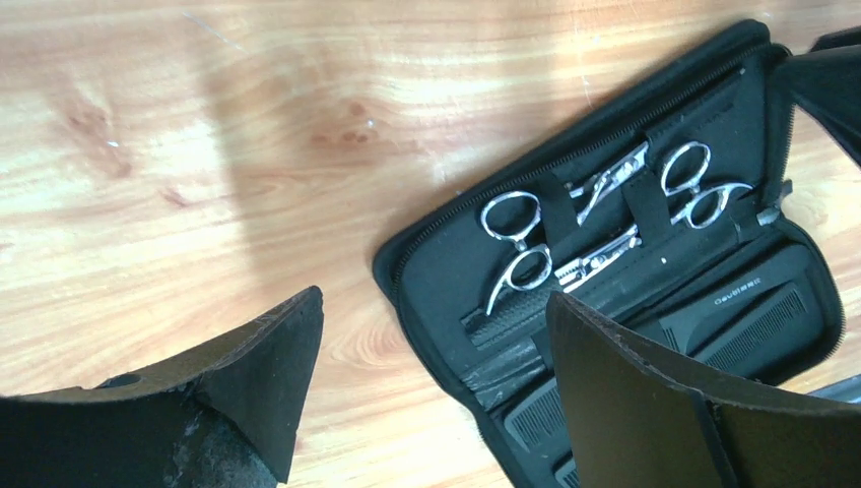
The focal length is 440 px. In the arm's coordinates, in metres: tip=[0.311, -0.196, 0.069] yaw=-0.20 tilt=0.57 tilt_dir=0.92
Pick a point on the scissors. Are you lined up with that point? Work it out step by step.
Scissors: pixel (581, 268)
Spot straight below the gripper: (402, 245)
Gap right in the picture ≈ 0.092 m
Gap up in the picture ≈ -0.021 m
Picture right, in the arm's axes = (cos(yaw), sin(yaw)) = (cos(-0.20), sin(-0.20)) = (0.980, -0.199)
Picture up, in the arm's axes = (-sin(yaw), cos(yaw)) = (0.199, 0.980)
Move = gap right × picture right + gap up × picture up = 0.092 × (0.980, -0.199) + (-0.021) × (0.199, 0.980) = (0.086, -0.039) m
Target = tip + move = (0.311, -0.196) + (0.086, -0.039) = (0.397, -0.235) m
Distance to move = √(0.086² + (-0.039)²) = 0.094 m
Lined up (within 0.02 m)? 0.094 ≥ 0.02, so no
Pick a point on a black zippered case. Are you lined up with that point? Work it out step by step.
Black zippered case: pixel (722, 289)
Spot straight below the gripper: (402, 245)
Gap right in the picture ≈ 0.191 m
Gap up in the picture ≈ -0.045 m
Picture right, in the arm's axes = (cos(yaw), sin(yaw)) = (cos(-0.20), sin(-0.20)) = (0.980, -0.199)
Picture up, in the arm's axes = (-sin(yaw), cos(yaw)) = (0.199, 0.980)
Move = gap right × picture right + gap up × picture up = 0.191 × (0.980, -0.199) + (-0.045) × (0.199, 0.980) = (0.178, -0.082) m
Target = tip + move = (0.311, -0.196) + (0.178, -0.082) = (0.489, -0.278) m
Distance to move = √(0.178² + (-0.082)²) = 0.196 m
Lined up (within 0.02 m)? 0.196 ≥ 0.02, so no
